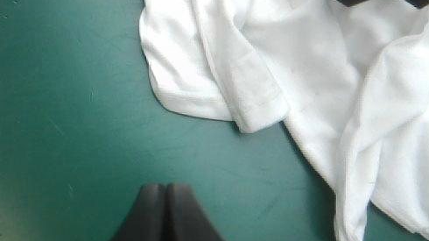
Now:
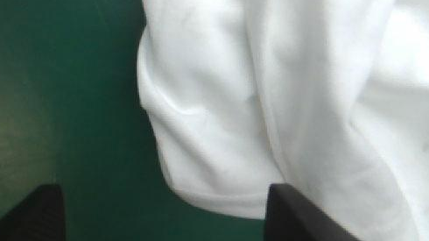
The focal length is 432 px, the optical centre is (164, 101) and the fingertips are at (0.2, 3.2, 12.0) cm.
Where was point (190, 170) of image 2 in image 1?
[166, 76]
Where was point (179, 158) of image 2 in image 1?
[160, 70]
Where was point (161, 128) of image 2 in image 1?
[151, 54]
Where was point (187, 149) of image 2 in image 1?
[164, 63]
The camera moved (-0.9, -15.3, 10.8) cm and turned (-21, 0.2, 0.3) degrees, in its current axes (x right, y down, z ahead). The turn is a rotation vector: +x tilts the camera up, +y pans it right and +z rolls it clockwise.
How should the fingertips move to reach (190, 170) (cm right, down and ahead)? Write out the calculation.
Match in image 1: (166, 76)
Lens distortion: small
Corrected for the turn = (166, 76) rotated by (21, -0.2, -0.3) degrees = (164, -94)
Parallax in y = -94 − 170 = -264 px
Pixels from centre = -94 − 101 = -195 px
Depth = (focal length × move down − pixels from centre × move ahead) / parallax = (432 × (-15.3) − (-195) × 10.8) / (-264) = (-6609.6 − (-2106)) / (-264) = -4503.6 / (-264) = 17.1 cm
Right of the camera = (x − centre x) × depth / focal length = (190 − 164) × 17.1 / 432 = 1.0 cm
Down from the camera = (y − centre y) × depth / focal length = (170 − 101) × 17.1 / 432 = 2.7 cm
Offset = (right, down, depth) − fingertips = (1.0, 2.7, 17.1) − (0.2, 3.2, 12.0) = (0.8, -0.5, 5.1) cm
Would closing now pinch that exact spot? no
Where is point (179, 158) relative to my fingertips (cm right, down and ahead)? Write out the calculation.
Match in image 1: (160, 70)
Lens distortion: small
Corrected for the turn = (160, 70) rotated by (21, -0.2, -0.3) degrees = (157, -101)
Parallax in y = -101 − 158 = -259 px
Pixels from centre = -101 − 101 = -202 px
Depth = (focal length × move down − pixels from centre × move ahead) / parallax = (432 × (-15.3) − (-202) × 10.8) / (-259) = (-6609.6 − (-2181.6)) / (-259) = -4428 / (-259) = 17.1 cm
Right of the camera = (x − centre x) × depth / focal length = (179 − 164) × 17.1 / 432 = 0.6 cm
Down from the camera = (y − centre y) × depth / focal length = (158 − 101) × 17.1 / 432 = 2.3 cm
Offset = (right, down, depth) − fingertips = (0.6, 2.3, 17.1) − (0.2, 3.2, 12.0) = (0.4, -0.9, 5.1) cm
Would closing now pinch that exact spot? no
